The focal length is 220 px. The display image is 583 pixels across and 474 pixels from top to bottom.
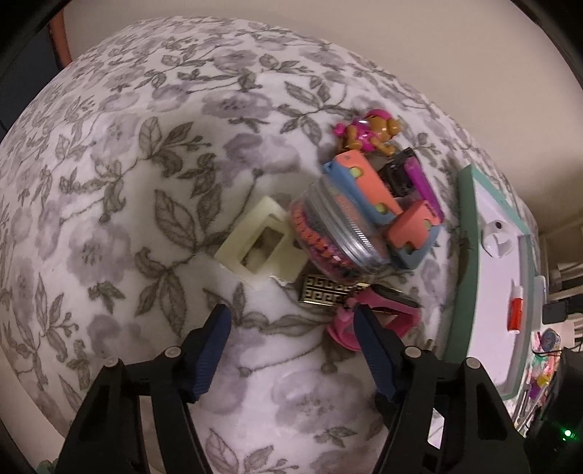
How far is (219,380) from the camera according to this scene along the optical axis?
0.428 feet

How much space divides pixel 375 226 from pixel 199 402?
0.619 ft

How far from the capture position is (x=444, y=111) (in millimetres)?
293

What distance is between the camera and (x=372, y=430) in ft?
0.45

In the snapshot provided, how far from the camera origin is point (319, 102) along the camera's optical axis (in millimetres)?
215

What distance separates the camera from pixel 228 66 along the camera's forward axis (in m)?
0.21

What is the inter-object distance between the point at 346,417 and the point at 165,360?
0.15 m

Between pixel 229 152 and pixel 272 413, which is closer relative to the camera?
pixel 272 413

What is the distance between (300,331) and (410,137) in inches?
10.47

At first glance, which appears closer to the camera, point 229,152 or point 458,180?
point 229,152

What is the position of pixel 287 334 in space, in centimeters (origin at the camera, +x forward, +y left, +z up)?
(14.9, 0.2, -5.8)

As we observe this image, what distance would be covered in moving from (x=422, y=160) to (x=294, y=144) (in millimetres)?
163

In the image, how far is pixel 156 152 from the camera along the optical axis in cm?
16.1

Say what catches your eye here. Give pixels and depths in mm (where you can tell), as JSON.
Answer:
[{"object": "gold patterned buckle", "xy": [323, 294], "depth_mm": 149}, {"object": "pink watch band", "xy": [397, 317]}]

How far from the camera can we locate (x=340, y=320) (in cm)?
13.6

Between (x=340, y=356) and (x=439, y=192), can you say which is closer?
(x=340, y=356)

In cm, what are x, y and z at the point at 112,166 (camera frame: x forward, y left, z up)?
(14.9, 16.6, 7.9)

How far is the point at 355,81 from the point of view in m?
0.25
